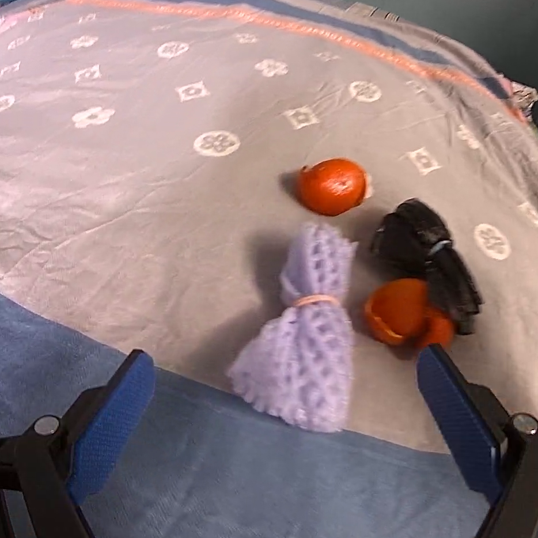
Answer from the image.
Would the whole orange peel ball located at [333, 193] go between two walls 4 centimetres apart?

Nope.

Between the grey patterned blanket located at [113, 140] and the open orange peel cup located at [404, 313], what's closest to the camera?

I'd say the open orange peel cup.

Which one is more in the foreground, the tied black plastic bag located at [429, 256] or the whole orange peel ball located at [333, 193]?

The tied black plastic bag, I think.

